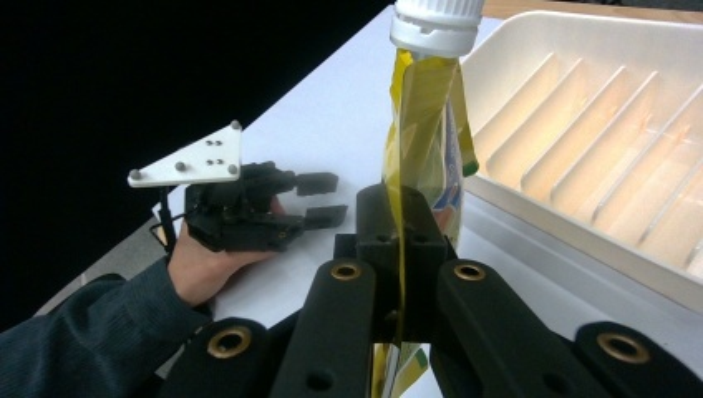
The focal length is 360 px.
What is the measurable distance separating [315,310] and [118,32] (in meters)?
1.095

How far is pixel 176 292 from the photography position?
0.319 meters

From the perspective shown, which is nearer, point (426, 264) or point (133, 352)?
point (426, 264)

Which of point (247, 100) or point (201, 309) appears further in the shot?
point (247, 100)

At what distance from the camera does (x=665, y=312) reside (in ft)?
0.743

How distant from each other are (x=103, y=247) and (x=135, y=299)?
3.047 ft

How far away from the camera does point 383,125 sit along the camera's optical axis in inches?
17.17

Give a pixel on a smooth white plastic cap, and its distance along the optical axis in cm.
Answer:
(436, 25), 8.1 cm

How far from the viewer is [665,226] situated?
250 millimetres

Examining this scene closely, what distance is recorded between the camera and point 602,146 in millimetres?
282

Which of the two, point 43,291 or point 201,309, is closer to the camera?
point 201,309

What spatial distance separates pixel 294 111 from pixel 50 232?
879 mm

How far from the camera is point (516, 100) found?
0.308 metres

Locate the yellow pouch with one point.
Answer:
(420,125)

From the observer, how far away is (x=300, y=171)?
44.3 cm

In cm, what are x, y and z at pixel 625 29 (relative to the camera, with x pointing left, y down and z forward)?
(-20.0, -12.3, 26.0)

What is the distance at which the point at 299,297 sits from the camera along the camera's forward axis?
0.337m

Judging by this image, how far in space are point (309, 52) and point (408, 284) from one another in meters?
1.301

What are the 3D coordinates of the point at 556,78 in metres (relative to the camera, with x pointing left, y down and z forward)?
(-0.180, -0.105, 0.314)
